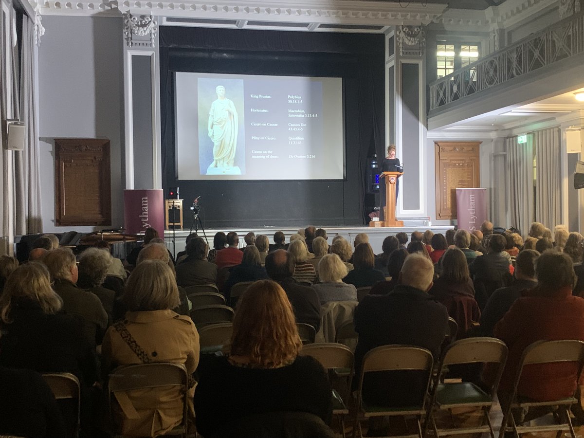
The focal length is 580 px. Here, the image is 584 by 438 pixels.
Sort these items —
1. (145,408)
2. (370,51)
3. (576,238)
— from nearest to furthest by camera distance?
1. (145,408)
2. (576,238)
3. (370,51)

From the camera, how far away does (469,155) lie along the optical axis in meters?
12.8

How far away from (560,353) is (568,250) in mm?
2658

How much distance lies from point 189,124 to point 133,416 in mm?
9963

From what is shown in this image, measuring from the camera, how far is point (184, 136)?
1209 cm

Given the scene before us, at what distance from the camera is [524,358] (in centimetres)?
287

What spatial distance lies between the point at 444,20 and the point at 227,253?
886cm

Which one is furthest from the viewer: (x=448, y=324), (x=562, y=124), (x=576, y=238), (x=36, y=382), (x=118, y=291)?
(x=562, y=124)

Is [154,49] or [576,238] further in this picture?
[154,49]

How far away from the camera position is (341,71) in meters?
12.9

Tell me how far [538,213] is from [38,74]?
33.4ft

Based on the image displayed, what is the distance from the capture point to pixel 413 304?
10.0 feet

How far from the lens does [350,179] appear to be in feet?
42.9

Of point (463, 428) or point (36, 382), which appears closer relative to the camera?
point (36, 382)

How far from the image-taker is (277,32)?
12133 millimetres

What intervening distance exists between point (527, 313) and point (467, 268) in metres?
0.93

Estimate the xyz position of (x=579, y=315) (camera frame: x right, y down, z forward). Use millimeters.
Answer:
(1537, 517, 3092)

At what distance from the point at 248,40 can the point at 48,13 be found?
12.7 feet

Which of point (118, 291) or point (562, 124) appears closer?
point (118, 291)

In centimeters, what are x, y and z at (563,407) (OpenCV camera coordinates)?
(149, 104, 318)

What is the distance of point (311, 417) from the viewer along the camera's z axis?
1.87 m

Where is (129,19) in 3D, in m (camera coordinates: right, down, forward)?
(-3.13, -3.85, 11.16)

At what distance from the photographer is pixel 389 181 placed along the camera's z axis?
36.1 feet
